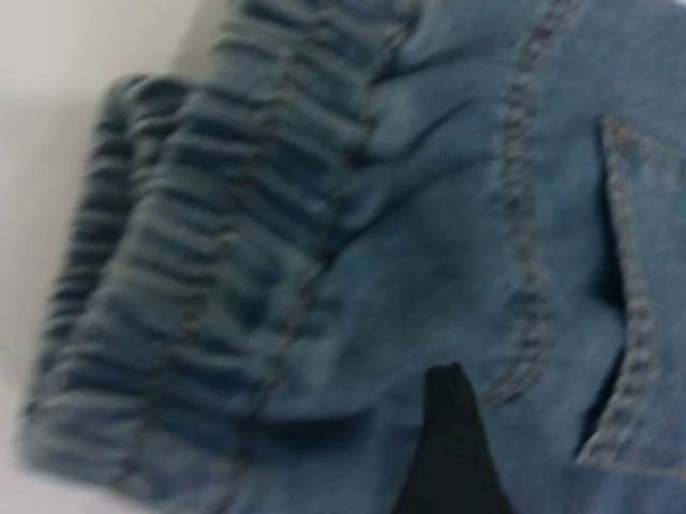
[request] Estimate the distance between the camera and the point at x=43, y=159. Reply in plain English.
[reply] 0.144 m.
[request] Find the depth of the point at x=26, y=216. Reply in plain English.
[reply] Close to 0.142 m.
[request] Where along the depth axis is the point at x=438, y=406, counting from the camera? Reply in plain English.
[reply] Estimated at 0.109 m.
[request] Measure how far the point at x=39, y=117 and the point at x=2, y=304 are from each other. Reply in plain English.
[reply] Close to 0.041 m.
